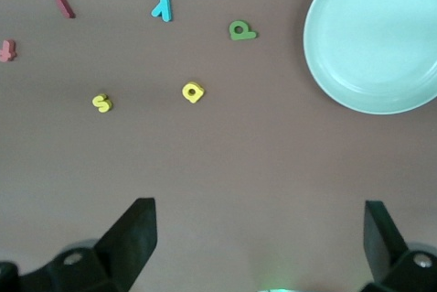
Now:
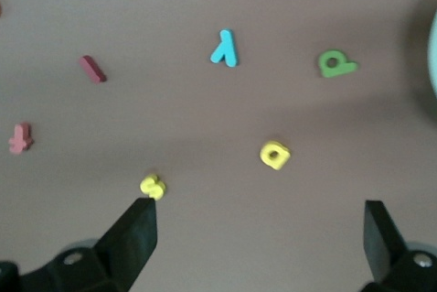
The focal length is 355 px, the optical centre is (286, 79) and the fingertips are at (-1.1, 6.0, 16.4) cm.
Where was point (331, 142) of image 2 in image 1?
[234, 88]
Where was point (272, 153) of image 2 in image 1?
[191, 90]
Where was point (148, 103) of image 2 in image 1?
[104, 40]
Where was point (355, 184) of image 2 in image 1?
[250, 121]
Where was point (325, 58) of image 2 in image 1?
[234, 25]
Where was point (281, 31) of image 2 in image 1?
[204, 1]
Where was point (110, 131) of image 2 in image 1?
[74, 56]
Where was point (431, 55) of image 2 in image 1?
[305, 36]
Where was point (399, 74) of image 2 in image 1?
[287, 46]
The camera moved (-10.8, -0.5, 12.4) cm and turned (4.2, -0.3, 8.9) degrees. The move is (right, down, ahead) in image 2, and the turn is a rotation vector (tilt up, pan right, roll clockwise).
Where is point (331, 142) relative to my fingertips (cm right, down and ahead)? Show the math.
Same point in image 1: (234, 88)
Lens distortion: small
Without the rotation = (234, 88) rotated by (-4.2, 0.3, -8.9) degrees = (240, 122)
Disparity in x = 240 - 331 = -91 px
Pixels from centre = 240 - 286 = -46 px
Depth = (focal length * move right - pixels from centre * move ahead) / disparity = (355 * (-10.8) - (-46) * 12.4) / (-91) = (-3834 - (-570.4)) / (-91) = -3263.6 / (-91) = 35.9 cm
Right of the camera = (x - centre x) * depth / focal length = (331 - 286) * 35.9 / 355 = 4.6 cm
Down from the camera = (y - centre y) * depth / focal length = (142 - 79) * 35.9 / 355 = 6.4 cm
Offset = (right, down, depth) - fingertips = (4.6, 6.4, 35.9) - (-1.1, 6.0, 16.4) = (5.7, 0.4, 19.5) cm
Between the fingers? no
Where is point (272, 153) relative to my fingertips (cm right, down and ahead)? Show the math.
Same point in image 1: (191, 90)
Lens distortion: small
Without the rotation = (191, 90) rotated by (-4.2, 0.3, -8.9) degrees = (197, 131)
Disparity in x = 197 - 272 = -75 px
Pixels from centre = 197 - 286 = -89 px
Depth = (focal length * move right - pixels from centre * move ahead) / disparity = (355 * (-10.8) - (-89) * 12.4) / (-75) = (-3834 - (-1103.6)) / (-75) = -2730.4 / (-75) = 36.4 cm
Right of the camera = (x - centre x) * depth / focal length = (272 - 286) * 36.4 / 355 = -1.4 cm
Down from the camera = (y - centre y) * depth / focal length = (153 - 79) * 36.4 / 355 = 7.6 cm
Offset = (right, down, depth) - fingertips = (-1.4, 7.6, 36.4) - (-1.1, 6.0, 16.4) = (-0.3, 1.6, 20.0) cm
Between the fingers? no
